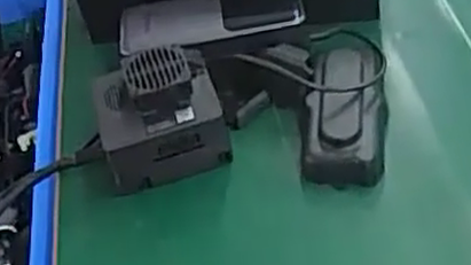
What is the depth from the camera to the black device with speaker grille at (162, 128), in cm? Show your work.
Edge pixels: (139, 52), (178, 180)
Actual span parallel to the image plane ≈ 8.7 cm
Apparent span = √((178 - 139)² + (180 - 52)²) = 134 px
Focal length ≈ 800 px
Distance = focal length × actual span / apparent span = 800 × 8.7 / 134 = 51.9 cm
